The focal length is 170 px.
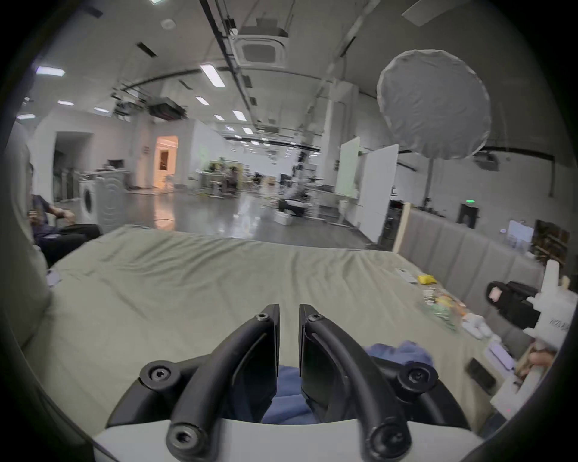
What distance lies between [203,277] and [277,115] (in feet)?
26.437

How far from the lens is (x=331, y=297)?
568 mm

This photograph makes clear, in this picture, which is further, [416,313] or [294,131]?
[294,131]

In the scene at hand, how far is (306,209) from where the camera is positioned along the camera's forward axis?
417.0 centimetres

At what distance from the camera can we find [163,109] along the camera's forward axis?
396.1 cm

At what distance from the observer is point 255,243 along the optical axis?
0.948 metres

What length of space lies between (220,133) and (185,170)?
7.816ft

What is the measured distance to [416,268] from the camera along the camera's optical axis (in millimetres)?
862

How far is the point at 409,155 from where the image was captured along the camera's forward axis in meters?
6.935

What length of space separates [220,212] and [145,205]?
212.1 cm

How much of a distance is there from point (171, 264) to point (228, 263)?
23.9cm

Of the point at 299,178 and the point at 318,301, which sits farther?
the point at 299,178

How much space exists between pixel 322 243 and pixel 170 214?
2992 millimetres

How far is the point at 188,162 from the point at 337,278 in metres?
6.973

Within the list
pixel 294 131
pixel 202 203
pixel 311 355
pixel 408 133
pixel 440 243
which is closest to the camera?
pixel 311 355

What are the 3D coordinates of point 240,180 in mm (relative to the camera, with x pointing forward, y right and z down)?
(5870, -1758, -1863)

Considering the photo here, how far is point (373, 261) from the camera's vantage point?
0.913 metres

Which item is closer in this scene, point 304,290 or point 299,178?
point 304,290

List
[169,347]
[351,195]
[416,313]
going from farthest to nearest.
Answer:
1. [351,195]
2. [416,313]
3. [169,347]

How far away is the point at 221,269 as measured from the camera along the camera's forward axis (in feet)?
2.082

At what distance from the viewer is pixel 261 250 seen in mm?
861

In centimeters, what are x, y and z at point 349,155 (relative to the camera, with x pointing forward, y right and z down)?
(389.3, 150.5, -192.3)

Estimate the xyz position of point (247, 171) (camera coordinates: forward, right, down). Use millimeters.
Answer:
(6713, -1732, -2515)
